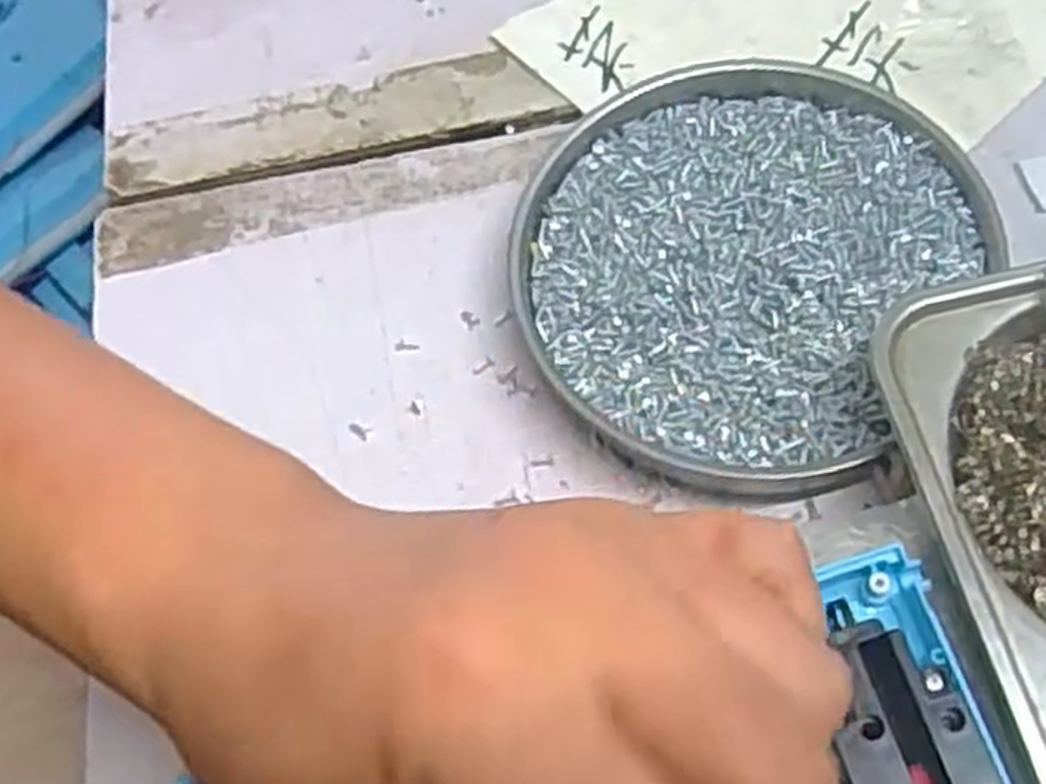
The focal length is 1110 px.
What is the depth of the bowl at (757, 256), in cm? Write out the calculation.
Opposite edges: (507, 265), (1008, 265)
Actual size: about 14.6 cm
Size in the image = 1008 - 507 = 501 px
Distance from the camera = focal length * actual size / size in the image = 1110 * 14.6 / 501 = 32.3 cm
